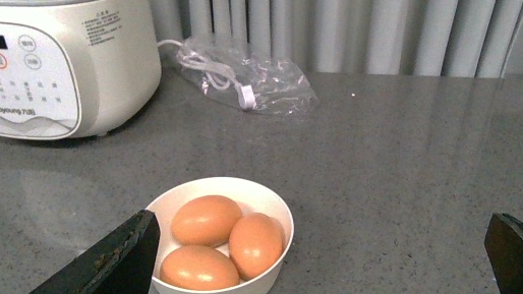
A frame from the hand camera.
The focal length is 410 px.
How far should the hand move laterally to line up with the egg at (204, 222), in millimeters?
Answer: 71 mm to the left
How far should the hand move laterally to line up with the round white bowl at (253, 196), in millimeters?
Answer: 33 mm to the left
Suppose you drive the end effector forward by 130 mm. Would you still come up short of the egg at (204, 222)?
Answer: yep
Compute the distance along the gripper's forward axis from the finger tips to the round white bowl at (253, 196). Measure in millimeters.
Answer: 200 mm
